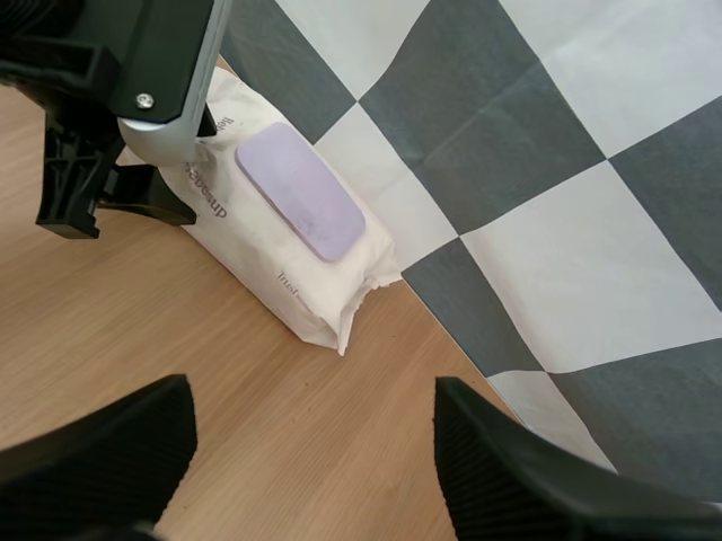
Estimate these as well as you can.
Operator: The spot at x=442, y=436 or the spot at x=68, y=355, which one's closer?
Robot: the spot at x=442, y=436
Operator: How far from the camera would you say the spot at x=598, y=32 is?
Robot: 25 centimeters
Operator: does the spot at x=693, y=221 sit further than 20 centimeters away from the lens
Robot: yes
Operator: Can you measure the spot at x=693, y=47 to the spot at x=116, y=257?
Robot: 39 centimeters
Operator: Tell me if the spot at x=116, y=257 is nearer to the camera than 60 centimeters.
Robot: yes
